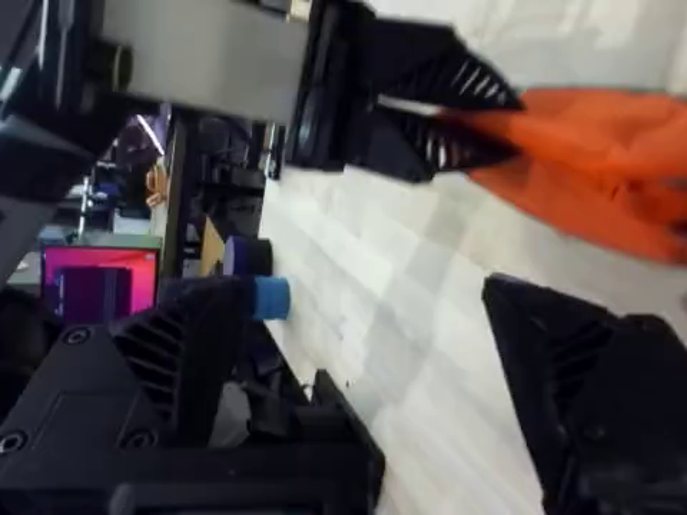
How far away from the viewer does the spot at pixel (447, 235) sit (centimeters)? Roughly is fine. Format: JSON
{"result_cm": 48}

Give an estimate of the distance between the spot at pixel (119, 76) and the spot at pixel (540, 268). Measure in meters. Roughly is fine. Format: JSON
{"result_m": 0.29}

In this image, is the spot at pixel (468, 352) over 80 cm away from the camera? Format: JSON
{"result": false}

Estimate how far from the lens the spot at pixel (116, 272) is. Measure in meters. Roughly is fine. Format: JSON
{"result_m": 1.85}

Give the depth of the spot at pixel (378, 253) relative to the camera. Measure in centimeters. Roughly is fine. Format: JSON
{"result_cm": 60}

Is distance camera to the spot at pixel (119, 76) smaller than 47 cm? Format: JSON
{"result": true}

